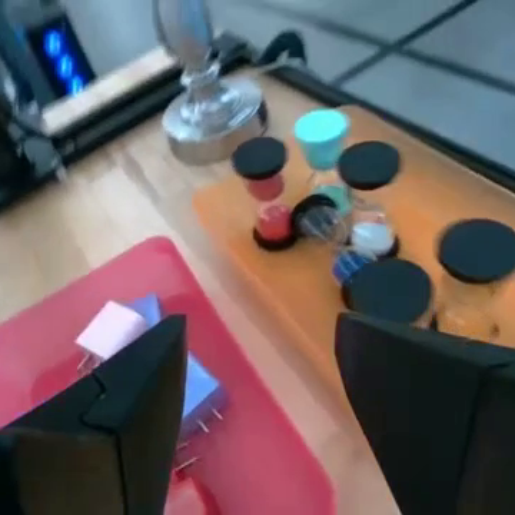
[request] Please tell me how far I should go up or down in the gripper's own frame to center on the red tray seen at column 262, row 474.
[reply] down by 19.5 centimetres
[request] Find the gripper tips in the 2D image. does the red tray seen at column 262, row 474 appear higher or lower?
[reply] lower
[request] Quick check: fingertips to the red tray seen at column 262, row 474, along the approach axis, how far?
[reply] 14.8 centimetres
